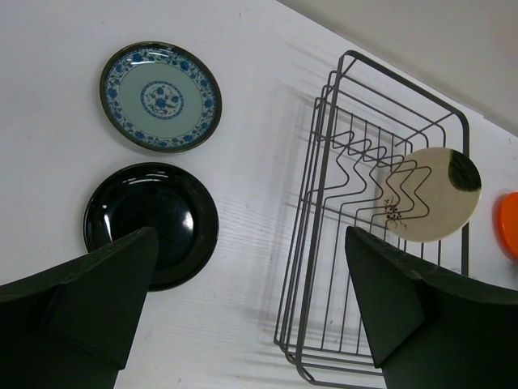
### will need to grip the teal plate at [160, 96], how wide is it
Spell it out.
one hundred forty-nine millimetres

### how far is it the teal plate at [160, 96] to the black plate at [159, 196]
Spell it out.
one hundred thirty-two millimetres

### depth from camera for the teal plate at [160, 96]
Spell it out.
four hundred ten millimetres

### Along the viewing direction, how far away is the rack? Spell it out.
five hundred sixty-eight millimetres

